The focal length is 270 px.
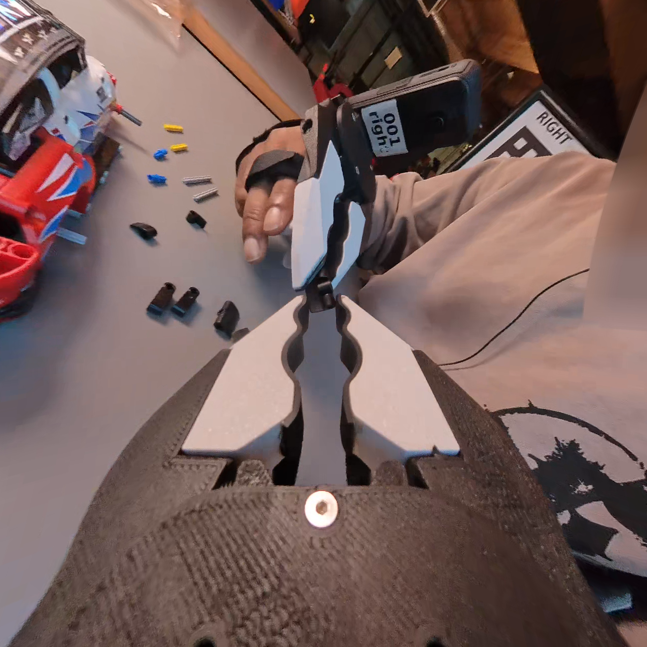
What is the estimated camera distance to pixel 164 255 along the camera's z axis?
191 mm

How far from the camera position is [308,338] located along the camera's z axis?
0.840ft

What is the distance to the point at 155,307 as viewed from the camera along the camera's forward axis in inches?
6.24

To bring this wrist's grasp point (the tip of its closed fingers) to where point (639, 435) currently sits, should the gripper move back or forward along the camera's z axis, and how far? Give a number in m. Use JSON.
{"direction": "forward", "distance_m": 0.024}

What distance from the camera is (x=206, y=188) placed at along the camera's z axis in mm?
271

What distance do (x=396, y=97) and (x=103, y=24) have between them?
14.12 inches

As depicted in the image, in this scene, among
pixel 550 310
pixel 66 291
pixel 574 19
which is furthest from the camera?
pixel 574 19

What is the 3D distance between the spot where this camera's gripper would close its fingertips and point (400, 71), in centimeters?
592.8

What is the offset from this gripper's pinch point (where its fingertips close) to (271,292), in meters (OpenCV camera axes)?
(-0.048, -0.014, 0.101)

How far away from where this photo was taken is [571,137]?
2.007 ft

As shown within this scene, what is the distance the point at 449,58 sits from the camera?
14.203 feet

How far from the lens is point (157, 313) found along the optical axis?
0.530ft

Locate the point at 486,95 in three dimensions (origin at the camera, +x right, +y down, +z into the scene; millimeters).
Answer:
(2847, -3975, 4733)

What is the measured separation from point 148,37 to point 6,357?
0.477 metres

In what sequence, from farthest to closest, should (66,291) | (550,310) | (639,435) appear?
(550,310) → (639,435) → (66,291)

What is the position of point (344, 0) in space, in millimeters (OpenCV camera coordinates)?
(330, -4987, 4187)

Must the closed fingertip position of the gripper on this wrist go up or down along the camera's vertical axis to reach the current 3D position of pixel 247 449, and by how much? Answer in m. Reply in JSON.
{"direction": "down", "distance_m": 0.044}

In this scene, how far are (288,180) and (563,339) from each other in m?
0.240

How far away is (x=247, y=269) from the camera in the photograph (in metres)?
0.247

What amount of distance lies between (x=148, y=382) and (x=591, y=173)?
17.09 inches

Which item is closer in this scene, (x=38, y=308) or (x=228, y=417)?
(x=228, y=417)

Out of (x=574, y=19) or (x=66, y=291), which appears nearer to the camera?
(x=66, y=291)

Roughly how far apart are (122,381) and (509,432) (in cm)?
25.6

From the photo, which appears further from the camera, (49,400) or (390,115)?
(390,115)

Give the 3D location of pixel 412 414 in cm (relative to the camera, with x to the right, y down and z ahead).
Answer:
(2.4, 2.4, 7.3)

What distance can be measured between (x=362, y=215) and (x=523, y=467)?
196 millimetres

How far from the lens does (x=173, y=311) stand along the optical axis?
0.560 ft
